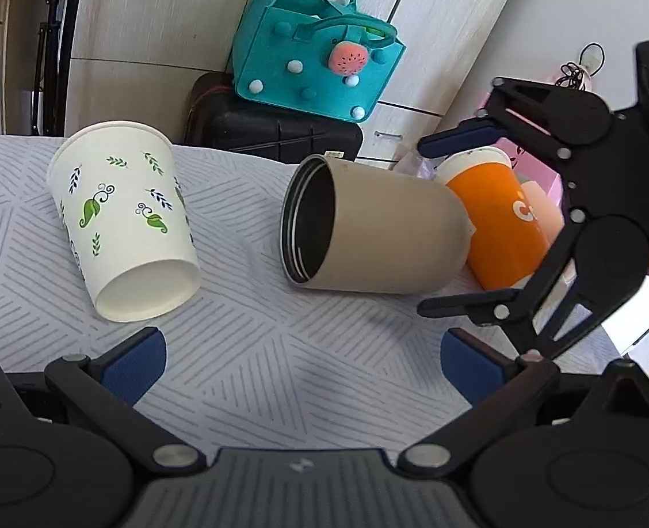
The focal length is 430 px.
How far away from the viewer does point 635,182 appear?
17.6cm

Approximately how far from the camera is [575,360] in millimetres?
327

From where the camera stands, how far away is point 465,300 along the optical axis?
0.210 meters

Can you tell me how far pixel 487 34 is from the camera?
3.394ft

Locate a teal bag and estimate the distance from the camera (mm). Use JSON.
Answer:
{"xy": [317, 49], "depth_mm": 688}

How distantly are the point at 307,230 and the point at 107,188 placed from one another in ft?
0.408

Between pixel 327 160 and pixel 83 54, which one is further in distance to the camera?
pixel 83 54

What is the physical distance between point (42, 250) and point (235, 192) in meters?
0.137

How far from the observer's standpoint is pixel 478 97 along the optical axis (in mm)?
1125

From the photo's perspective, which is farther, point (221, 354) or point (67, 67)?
point (67, 67)

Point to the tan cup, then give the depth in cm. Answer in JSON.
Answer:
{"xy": [374, 227], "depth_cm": 22.3}

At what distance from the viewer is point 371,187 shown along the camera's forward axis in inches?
8.90

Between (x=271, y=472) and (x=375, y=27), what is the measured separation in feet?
2.364

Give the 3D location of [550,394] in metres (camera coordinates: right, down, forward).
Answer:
(0.053, 0.031, 0.087)

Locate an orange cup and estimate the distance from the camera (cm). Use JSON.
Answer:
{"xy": [501, 216], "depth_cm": 31.4}

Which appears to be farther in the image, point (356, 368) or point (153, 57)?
point (153, 57)

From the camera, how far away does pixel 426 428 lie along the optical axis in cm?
22.0

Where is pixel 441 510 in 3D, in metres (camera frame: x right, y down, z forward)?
(0.016, 0.033, 0.049)

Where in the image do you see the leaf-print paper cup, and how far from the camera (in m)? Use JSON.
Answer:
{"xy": [124, 216], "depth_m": 0.165}

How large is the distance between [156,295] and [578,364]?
34.1 centimetres

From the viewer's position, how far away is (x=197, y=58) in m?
0.801
